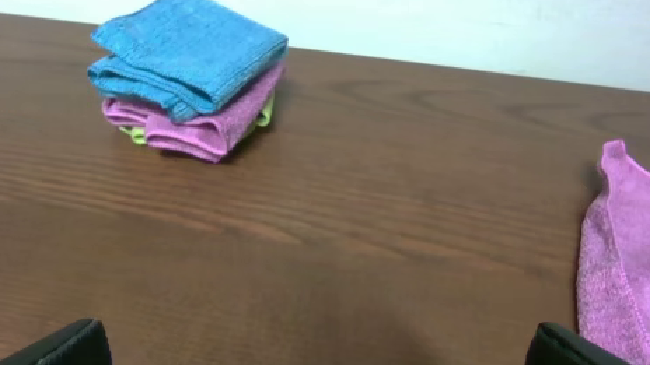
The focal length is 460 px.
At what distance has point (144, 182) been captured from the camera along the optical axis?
367mm

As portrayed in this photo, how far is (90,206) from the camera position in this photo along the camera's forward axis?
339mm

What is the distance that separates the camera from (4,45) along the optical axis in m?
0.544

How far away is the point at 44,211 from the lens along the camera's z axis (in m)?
0.329

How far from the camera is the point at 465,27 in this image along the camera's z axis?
587mm

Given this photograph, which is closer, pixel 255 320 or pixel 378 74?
pixel 255 320

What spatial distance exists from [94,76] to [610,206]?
446 mm

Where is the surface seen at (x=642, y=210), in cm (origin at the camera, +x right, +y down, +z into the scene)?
(27.2, 2.4, 39.4)

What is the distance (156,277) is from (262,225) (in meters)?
0.084

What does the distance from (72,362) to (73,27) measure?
2.125ft

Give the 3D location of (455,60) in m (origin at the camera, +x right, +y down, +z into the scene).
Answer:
(0.174, -0.163, 0.613)

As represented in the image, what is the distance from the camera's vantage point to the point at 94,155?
38.8 centimetres

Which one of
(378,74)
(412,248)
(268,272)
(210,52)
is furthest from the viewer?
(378,74)

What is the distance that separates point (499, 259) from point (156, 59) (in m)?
0.303

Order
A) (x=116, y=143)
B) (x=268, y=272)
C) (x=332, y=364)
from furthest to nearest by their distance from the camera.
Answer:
(x=116, y=143), (x=268, y=272), (x=332, y=364)

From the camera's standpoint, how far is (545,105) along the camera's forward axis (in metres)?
0.534

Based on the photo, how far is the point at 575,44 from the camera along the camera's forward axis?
22.93 inches

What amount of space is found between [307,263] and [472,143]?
0.233 meters

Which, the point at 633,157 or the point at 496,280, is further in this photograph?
the point at 633,157

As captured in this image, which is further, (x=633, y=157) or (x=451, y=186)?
(x=633, y=157)

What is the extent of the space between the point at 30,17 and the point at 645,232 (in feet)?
2.505

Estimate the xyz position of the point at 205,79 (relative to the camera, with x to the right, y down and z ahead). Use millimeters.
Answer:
(-93, -80, 348)

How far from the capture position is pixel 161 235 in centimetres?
32.2
